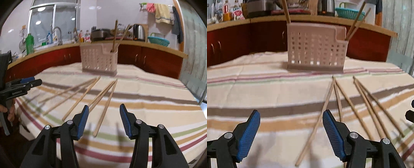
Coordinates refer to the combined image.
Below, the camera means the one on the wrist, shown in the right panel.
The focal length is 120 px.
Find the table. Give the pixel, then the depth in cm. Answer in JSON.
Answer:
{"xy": [214, 93], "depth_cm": 23.4}

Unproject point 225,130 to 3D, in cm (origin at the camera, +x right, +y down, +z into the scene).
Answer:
(-14.4, 8.3, 15.5)

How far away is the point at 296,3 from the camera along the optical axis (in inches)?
34.08

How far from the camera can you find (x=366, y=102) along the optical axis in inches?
10.34

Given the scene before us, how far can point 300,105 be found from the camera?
239 mm

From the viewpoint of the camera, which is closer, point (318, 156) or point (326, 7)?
point (318, 156)

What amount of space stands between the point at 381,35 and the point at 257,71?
76.8 centimetres

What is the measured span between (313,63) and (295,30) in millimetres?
114

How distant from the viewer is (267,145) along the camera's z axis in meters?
0.153

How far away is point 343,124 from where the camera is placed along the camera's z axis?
0.094 m

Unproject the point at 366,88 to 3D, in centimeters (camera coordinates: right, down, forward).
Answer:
(16.4, 1.2, 32.0)

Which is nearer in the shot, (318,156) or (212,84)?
(318,156)

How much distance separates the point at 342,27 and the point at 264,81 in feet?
0.981

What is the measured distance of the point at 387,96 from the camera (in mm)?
291

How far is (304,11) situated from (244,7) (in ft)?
2.205

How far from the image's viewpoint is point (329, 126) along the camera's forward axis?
0.325 feet

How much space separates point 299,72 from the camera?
36.8cm

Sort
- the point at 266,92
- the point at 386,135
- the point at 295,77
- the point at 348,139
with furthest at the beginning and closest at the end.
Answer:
1. the point at 295,77
2. the point at 266,92
3. the point at 386,135
4. the point at 348,139
